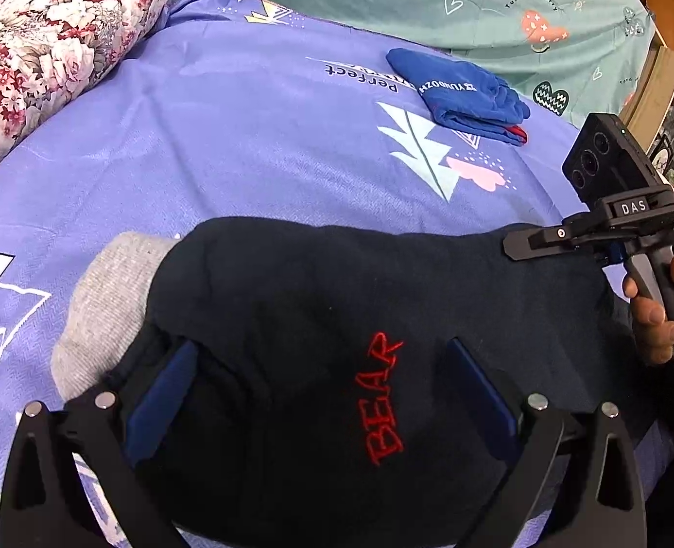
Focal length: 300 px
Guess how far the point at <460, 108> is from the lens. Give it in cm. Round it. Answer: Along the camera's viewing axis, the point at <460, 108> is 33 cm out.
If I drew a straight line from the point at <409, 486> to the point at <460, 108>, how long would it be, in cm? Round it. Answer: As the crow flies, the point at <409, 486> to the point at <460, 108> is 41 cm.
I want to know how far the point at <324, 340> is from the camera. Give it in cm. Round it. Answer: The distance from the camera to the point at <324, 340> is 14 cm.
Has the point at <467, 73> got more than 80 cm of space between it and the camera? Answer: no
